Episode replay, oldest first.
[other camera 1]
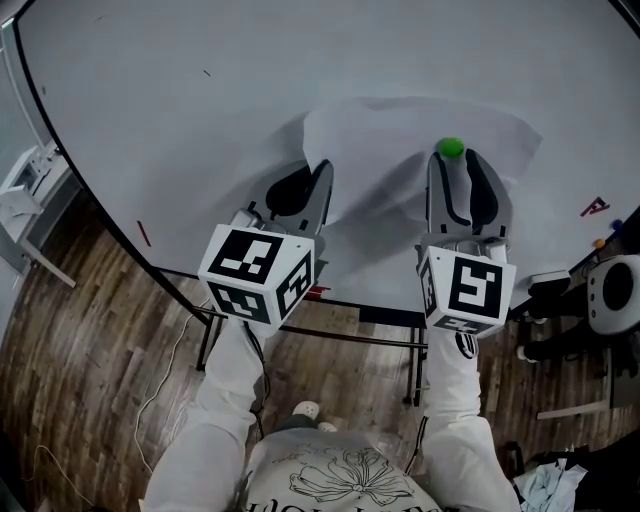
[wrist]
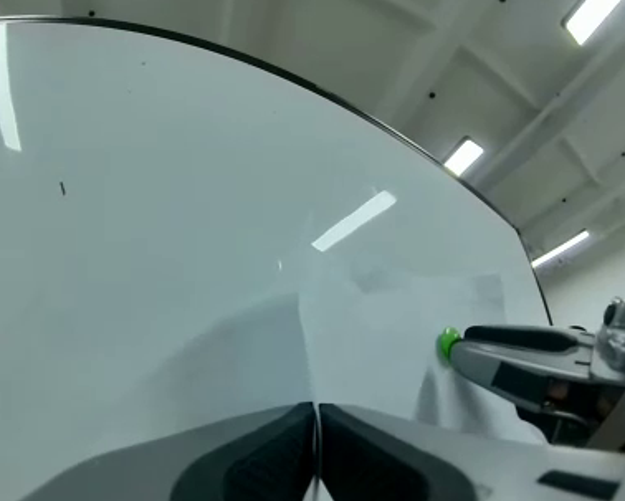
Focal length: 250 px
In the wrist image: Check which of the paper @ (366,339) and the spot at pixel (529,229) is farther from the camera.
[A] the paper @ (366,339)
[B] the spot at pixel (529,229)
B

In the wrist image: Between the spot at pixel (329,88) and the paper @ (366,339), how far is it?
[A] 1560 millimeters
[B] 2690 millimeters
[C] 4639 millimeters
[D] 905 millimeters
B

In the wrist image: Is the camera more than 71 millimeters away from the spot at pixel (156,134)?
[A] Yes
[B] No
A

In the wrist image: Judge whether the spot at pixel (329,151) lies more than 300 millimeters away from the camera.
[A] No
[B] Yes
A

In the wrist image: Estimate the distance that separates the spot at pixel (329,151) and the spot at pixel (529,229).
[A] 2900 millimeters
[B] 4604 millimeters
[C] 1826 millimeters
B

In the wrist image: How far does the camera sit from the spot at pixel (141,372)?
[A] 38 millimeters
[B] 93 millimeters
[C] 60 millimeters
B

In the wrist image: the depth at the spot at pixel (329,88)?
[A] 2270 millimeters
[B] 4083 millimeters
A

